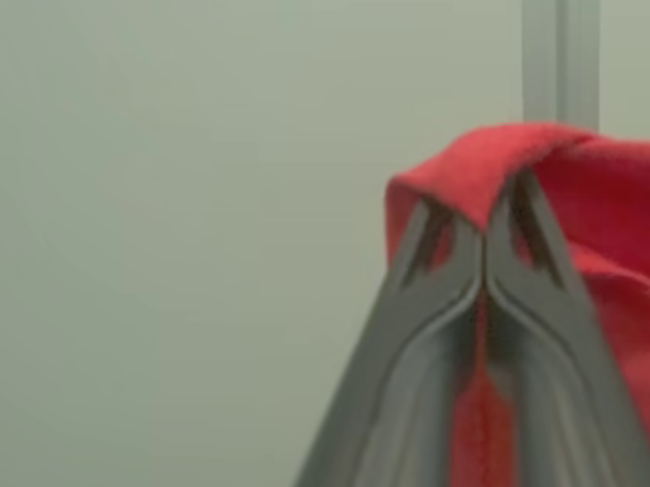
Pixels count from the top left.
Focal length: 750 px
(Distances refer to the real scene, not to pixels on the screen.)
pixel (293, 207) → pixel (0, 351) length: 24 cm
pixel (292, 202) → pixel (97, 147) length: 15 cm
pixel (97, 322) → pixel (273, 77) length: 23 cm
pixel (97, 147) depth estimate: 58 cm
